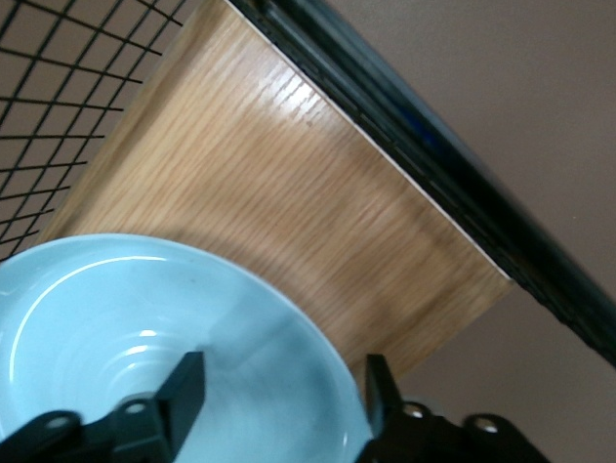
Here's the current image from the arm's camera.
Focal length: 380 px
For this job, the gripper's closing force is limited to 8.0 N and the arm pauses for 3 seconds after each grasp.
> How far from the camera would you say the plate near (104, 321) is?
The depth is 15.7 centimetres.
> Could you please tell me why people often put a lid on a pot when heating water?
A lid keeps heat and steam in, so the water heats up faster.
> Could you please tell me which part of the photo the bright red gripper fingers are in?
The gripper fingers are actually black rather than red, and they are at the bottom of the photo.
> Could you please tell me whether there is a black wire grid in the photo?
Yes, a black wire grid is visible in the upper left corner.
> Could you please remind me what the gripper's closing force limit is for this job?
The gripper's closing force is limited to 8.0 N.
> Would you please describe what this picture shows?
The picture shows a shiny light blue dish between two black gripper fingers, with a wood-grain surface, a black wire grid and a long black bar-like edge around it, against a plain brownish background.
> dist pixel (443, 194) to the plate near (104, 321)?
Looks like 14.2 centimetres.
